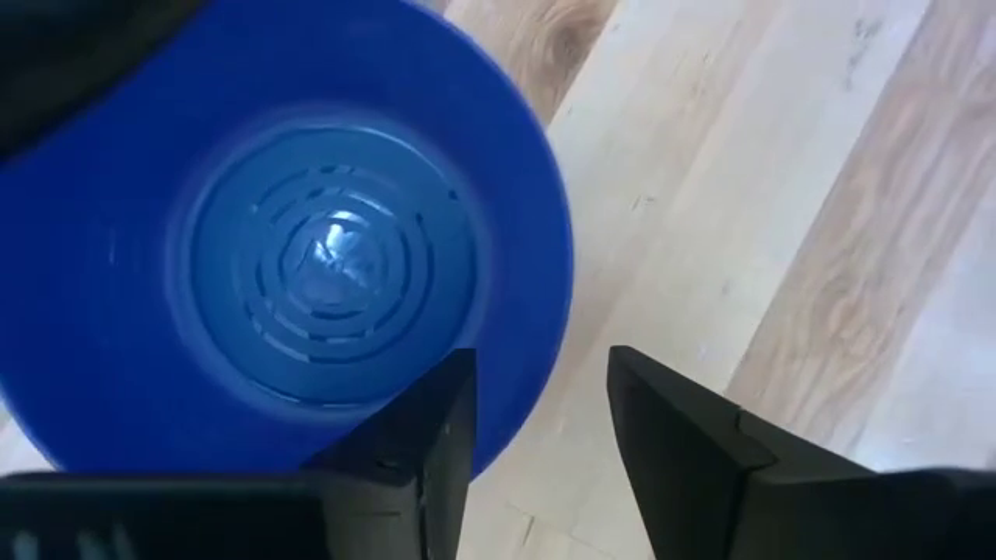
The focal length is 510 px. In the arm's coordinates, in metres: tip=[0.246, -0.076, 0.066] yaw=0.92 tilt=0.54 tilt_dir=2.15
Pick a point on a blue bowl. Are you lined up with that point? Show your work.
Blue bowl: at (285, 224)
Spot straight below the gripper: (540, 371)
Offset right in the image ~ -0.066 m
Offset up in the image ~ 0.042 m
Image right, in the arm's axes = (cos(yaw), sin(yaw)) = (cos(0.92), sin(0.92)) = (0.606, 0.796)
Image up, in the arm's axes = (-sin(yaw), cos(yaw)) = (-0.796, 0.606)
Move = offset right * image right + offset up * image up = -0.066 * (0.606, 0.796) + 0.042 * (-0.796, 0.606) = (-0.073, -0.027) m
Goal = tip + move = (0.246, -0.076) + (-0.073, -0.027) = (0.173, -0.103) m
Distance to move = sqrt((-0.073)**2 + (-0.027)**2) = 0.078 m
Lined up (within 0.02 m)? 0.078 >= 0.02, so no
